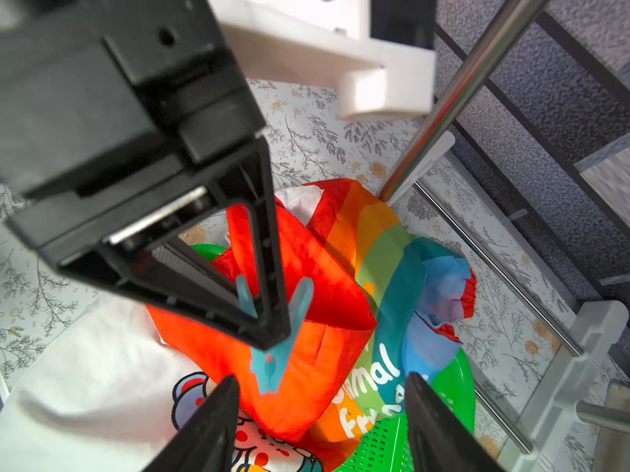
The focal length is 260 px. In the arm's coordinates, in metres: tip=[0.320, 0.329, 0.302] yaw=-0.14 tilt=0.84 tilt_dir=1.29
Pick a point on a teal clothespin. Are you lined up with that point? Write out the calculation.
Teal clothespin: at (268, 366)
Spot straight below the gripper: (286, 356)
Gap right in the picture ~ -0.019 m
Gap up in the picture ~ 0.004 m
Picture right, in the arm's axes = (cos(yaw), sin(yaw)) = (cos(-0.14), sin(-0.14)) = (0.990, -0.140)
Picture up, in the arm's axes = (-sin(yaw), cos(yaw)) = (0.140, 0.990)
Move = gap right * picture right + gap up * picture up = -0.019 * (0.990, -0.140) + 0.004 * (0.140, 0.990) = (-0.018, 0.007) m
New position = tip + move = (0.320, 0.329) + (-0.018, 0.007) = (0.302, 0.336) m
Length of the move = sqrt((-0.018)**2 + 0.007**2) = 0.019 m
Lined up (within 0.02 m)? 0.019 < 0.02, so yes
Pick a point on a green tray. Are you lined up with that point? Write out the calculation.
Green tray: at (384, 454)
Spot straight below the gripper: (286, 356)
Gap right in the picture ~ 0.128 m
Gap up in the picture ~ -0.108 m
Picture right, in the arm's axes = (cos(yaw), sin(yaw)) = (cos(-0.14), sin(-0.14)) = (0.990, -0.140)
Picture up, in the arm's axes = (-sin(yaw), cos(yaw)) = (0.140, 0.990)
Move = gap right * picture right + gap up * picture up = 0.128 * (0.990, -0.140) + (-0.108) * (0.140, 0.990) = (0.112, -0.125) m
New position = tip + move = (0.320, 0.329) + (0.112, -0.125) = (0.432, 0.204) m
Length of the move = sqrt(0.112**2 + (-0.125)**2) = 0.168 m
Lined up (within 0.02 m)? 0.168 >= 0.02, so no
